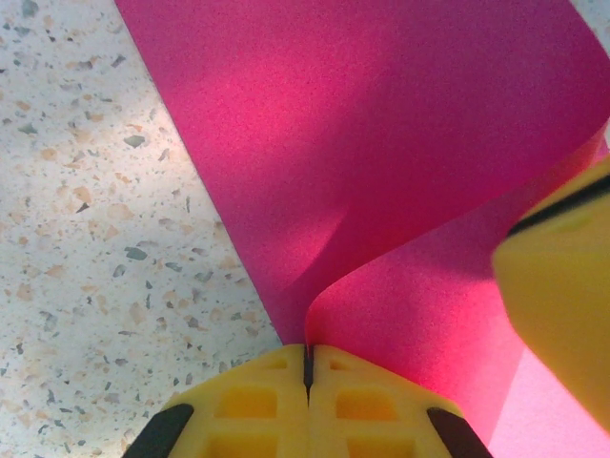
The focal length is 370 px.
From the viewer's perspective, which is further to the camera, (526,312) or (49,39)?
(49,39)

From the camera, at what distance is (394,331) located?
94 mm

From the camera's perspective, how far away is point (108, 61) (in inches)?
3.25

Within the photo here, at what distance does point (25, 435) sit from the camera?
9.3cm

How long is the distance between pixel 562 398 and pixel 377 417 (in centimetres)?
6.6

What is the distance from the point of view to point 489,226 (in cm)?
9.2

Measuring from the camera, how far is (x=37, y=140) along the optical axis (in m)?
0.084

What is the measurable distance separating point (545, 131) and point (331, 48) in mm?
56

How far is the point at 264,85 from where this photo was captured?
0.085 m

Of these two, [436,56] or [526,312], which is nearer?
[526,312]

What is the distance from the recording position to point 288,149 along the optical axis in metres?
0.087

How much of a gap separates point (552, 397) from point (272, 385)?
0.082 m

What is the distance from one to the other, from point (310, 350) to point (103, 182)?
0.204 feet

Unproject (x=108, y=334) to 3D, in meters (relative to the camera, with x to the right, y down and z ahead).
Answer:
(-0.049, 0.026, 0.091)

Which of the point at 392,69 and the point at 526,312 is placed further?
the point at 392,69

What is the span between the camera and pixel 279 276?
9.1 cm

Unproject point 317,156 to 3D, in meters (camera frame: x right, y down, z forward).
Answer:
(0.003, -0.017, 0.088)

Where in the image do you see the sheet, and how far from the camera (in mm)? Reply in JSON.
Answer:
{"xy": [381, 123], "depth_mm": 88}
